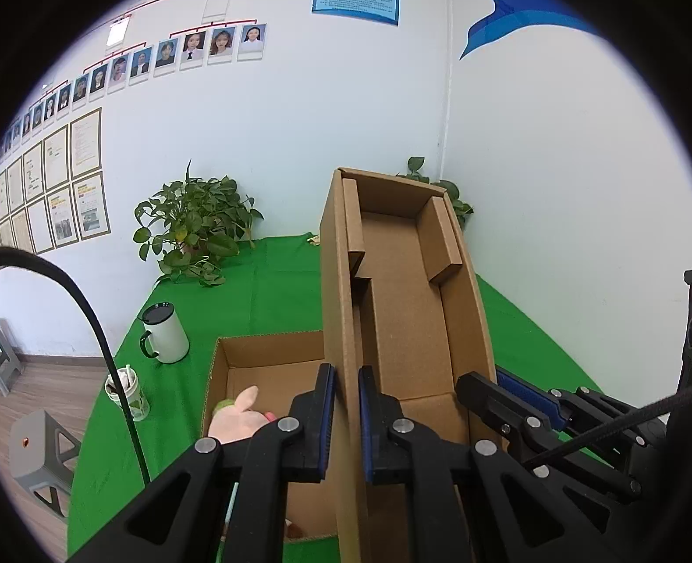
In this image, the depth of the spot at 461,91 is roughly 91.0 cm.
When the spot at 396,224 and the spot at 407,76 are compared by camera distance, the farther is the spot at 407,76.
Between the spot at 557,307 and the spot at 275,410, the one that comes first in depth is the spot at 275,410.
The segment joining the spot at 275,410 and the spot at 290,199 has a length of 97.6 cm.
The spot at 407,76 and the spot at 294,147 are 64.6 cm apart.
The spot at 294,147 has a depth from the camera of 106.3 cm.
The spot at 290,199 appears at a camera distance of 117.0 cm.
